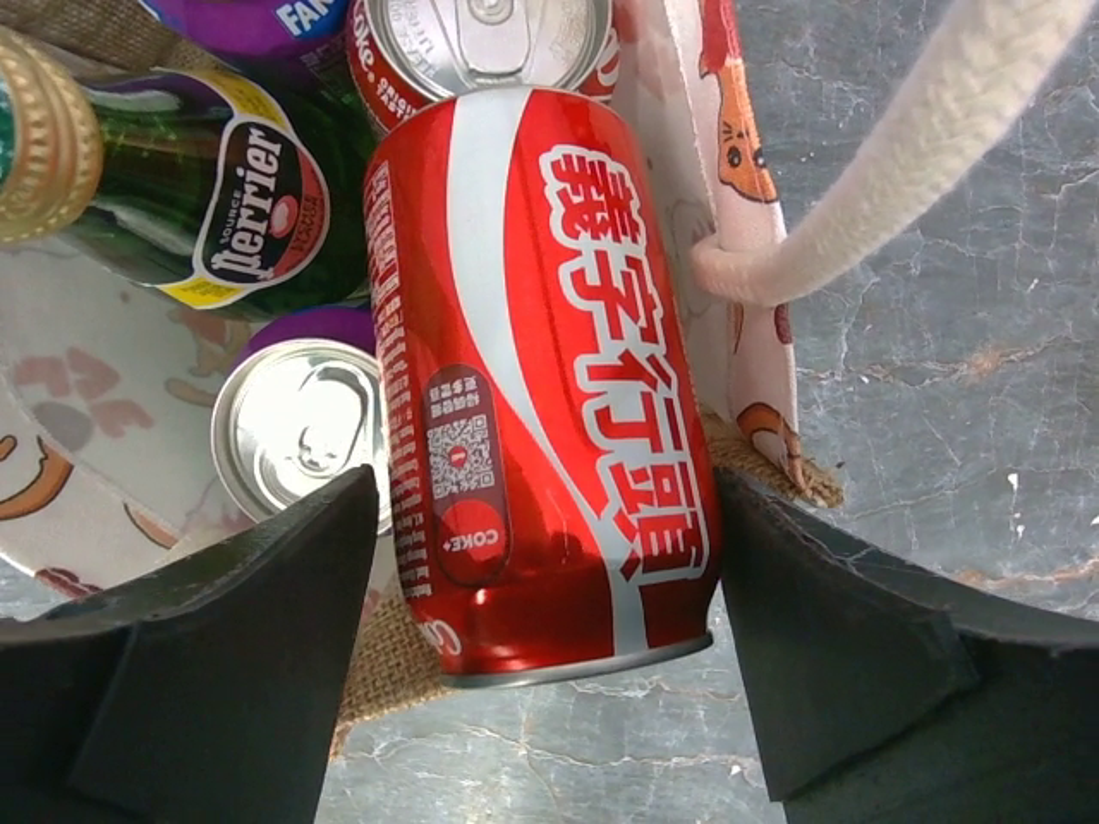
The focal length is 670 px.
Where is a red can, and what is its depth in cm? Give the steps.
Position in the image: (541, 378)
Opposite edges: (516, 88), (571, 676)
Apparent size = √((571 − 516)² + (676 − 88)²) = 591 px
Real size ≈ 10.5 cm
Distance = focal length × real size ÷ apparent size = 670 × 10.5 ÷ 591 = 11.9 cm
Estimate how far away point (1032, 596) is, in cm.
30.8
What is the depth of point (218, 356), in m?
0.23
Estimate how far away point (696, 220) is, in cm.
15.9
